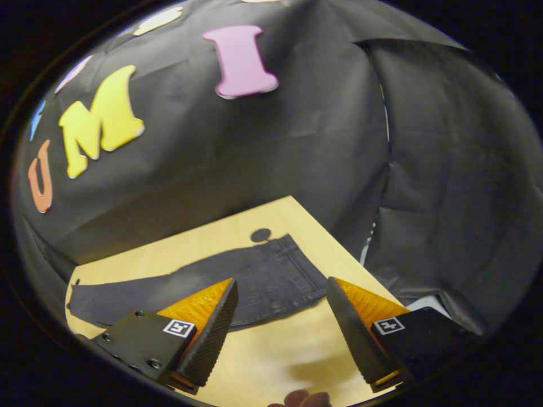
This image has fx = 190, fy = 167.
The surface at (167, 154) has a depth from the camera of 41.7 centimetres.
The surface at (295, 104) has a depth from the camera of 43.3 centimetres.
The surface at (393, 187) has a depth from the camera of 61.4 centimetres.
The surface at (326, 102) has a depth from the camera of 44.5 centimetres.
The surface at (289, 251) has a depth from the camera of 33.2 centimetres.
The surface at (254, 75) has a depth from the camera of 36.6 centimetres.
